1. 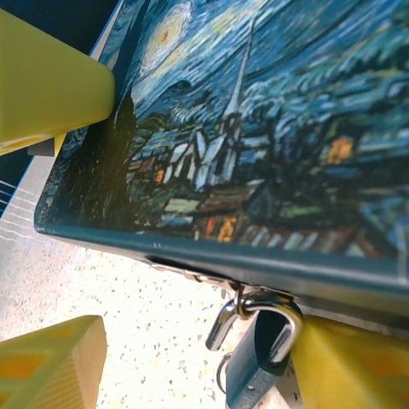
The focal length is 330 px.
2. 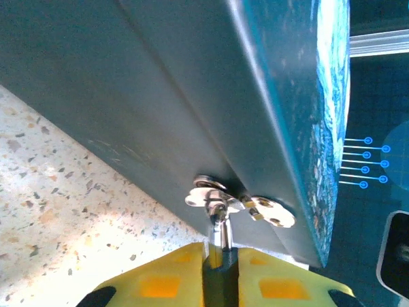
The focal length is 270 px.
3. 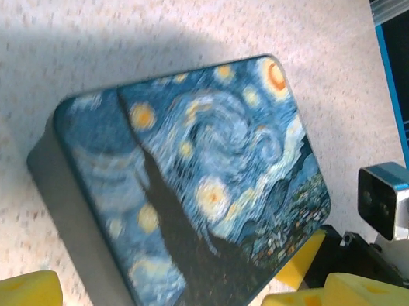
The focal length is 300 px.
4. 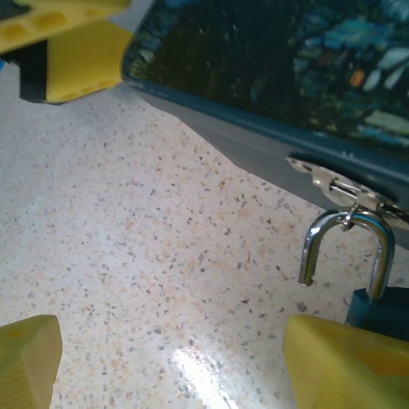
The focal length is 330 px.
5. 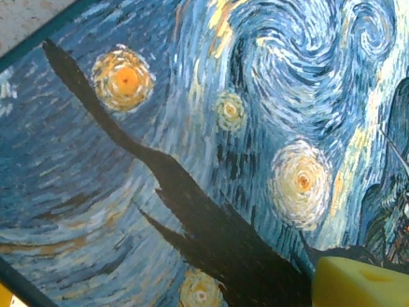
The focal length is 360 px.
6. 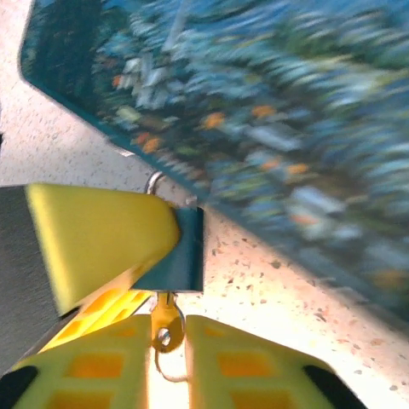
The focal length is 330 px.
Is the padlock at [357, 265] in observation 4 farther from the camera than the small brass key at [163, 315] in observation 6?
Yes
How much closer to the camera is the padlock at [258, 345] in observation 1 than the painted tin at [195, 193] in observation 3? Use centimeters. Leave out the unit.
7.2
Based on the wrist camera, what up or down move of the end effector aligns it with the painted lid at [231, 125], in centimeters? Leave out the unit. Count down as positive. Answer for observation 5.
-3.8
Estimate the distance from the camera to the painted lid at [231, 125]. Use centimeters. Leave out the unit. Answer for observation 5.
8.5
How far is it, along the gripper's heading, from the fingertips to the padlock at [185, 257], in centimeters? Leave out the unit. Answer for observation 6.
1.2
